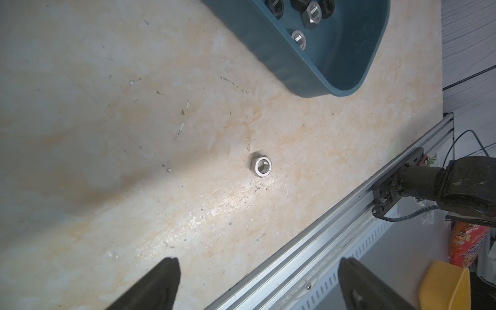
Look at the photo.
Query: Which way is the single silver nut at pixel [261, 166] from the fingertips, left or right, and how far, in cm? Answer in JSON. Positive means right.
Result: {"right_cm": 1.0}
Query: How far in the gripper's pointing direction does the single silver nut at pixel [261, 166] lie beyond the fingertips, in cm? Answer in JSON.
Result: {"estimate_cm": 13.3}
